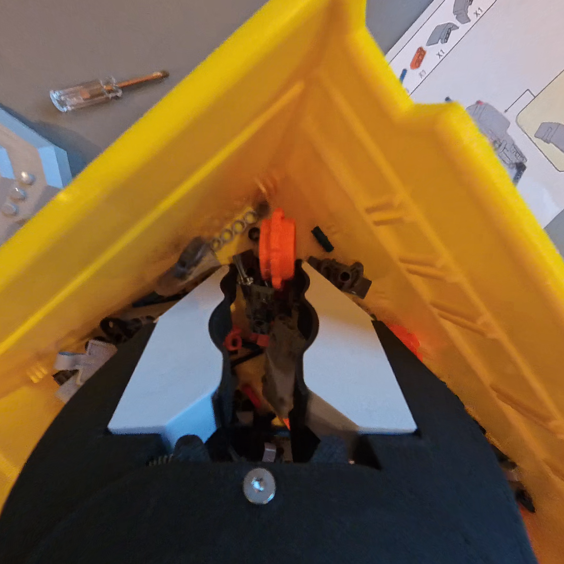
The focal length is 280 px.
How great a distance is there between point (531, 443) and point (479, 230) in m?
0.121

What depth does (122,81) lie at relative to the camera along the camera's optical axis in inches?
5.52

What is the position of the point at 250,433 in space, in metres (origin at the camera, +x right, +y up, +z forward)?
(-0.019, -0.090, 0.161)

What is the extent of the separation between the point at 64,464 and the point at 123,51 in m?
0.181

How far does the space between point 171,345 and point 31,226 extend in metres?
0.045

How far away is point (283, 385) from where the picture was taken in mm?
131

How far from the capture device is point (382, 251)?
0.120 meters

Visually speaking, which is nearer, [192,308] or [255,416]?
[192,308]

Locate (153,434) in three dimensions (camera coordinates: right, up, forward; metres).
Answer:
(-0.029, -0.034, 0.060)

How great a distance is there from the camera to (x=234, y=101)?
2.48 inches

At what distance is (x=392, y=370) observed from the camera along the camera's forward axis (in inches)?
3.04

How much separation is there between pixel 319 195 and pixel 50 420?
0.606 ft

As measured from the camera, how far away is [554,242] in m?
0.167

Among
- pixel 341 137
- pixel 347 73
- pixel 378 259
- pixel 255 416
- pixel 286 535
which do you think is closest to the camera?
pixel 286 535

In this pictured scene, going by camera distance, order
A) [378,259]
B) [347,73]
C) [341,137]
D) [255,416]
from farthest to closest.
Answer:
[255,416] → [378,259] → [341,137] → [347,73]

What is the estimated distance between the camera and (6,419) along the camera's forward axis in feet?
0.420

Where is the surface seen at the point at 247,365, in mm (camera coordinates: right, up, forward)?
(-21, -52, 168)

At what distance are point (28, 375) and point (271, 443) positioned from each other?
13.3 centimetres

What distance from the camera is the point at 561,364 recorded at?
0.256 ft

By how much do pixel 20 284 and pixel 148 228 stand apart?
35 millimetres

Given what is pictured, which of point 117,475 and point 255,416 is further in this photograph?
point 255,416

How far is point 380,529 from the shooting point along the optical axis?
0.044m
